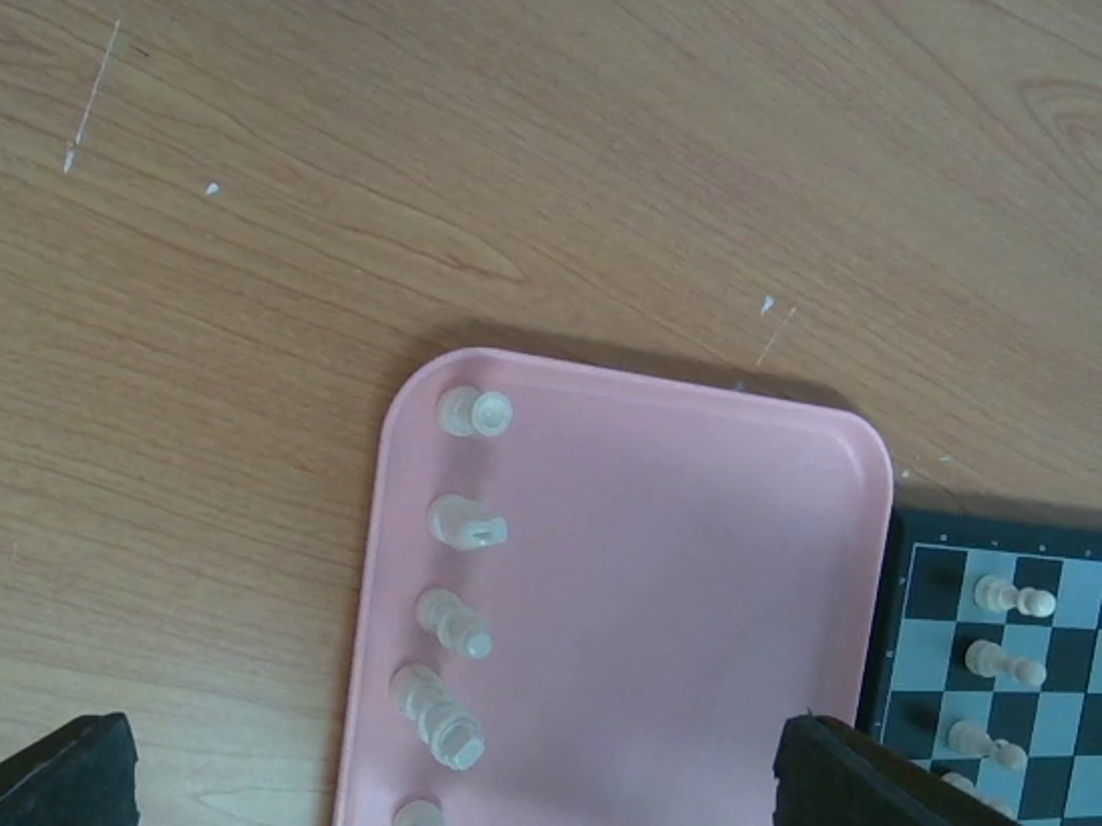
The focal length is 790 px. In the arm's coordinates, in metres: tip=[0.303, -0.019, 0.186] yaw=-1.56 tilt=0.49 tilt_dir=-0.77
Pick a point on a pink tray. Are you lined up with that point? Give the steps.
Pink tray: pixel (674, 595)
Going straight down, the gripper lands at: (272, 540)
Offset right in the picture: about 0.155 m
Offset up in the picture: about -0.032 m
Picture right, in the arm's axes = (cos(yaw), sin(yaw)) = (cos(-1.56), sin(-1.56)) = (0.011, -1.000)
Picture up, in the arm's axes = (-sin(yaw), cos(yaw)) = (1.000, 0.011)
Move = offset right * picture right + offset up * picture up = 0.155 * (0.011, -1.000) + (-0.032) * (1.000, 0.011) = (-0.030, -0.155) m
New position = tip + move = (0.303, -0.019) + (-0.030, -0.155) = (0.273, -0.174) m
Distance to move = sqrt((-0.030)^2 + (-0.155)^2) = 0.158 m
Lined up (within 0.02 m)? 0.158 >= 0.02, so no
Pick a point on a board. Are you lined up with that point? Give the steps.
Board: pixel (922, 688)
Going straight down, the gripper lands at: (272, 540)
Offset right in the picture: about 0.274 m
Offset up in the picture: about -0.080 m
Picture right, in the arm's axes = (cos(yaw), sin(yaw)) = (cos(-1.56), sin(-1.56)) = (0.011, -1.000)
Picture up, in the arm's axes = (-sin(yaw), cos(yaw)) = (1.000, 0.011)
Move = offset right * picture right + offset up * picture up = 0.274 * (0.011, -1.000) + (-0.080) * (1.000, 0.011) = (-0.077, -0.275) m
New position = tip + move = (0.303, -0.019) + (-0.077, -0.275) = (0.226, -0.294) m
Distance to move = sqrt((-0.077)^2 + (-0.275)^2) = 0.286 m
Lined up (within 0.02 m)? 0.286 >= 0.02, so no
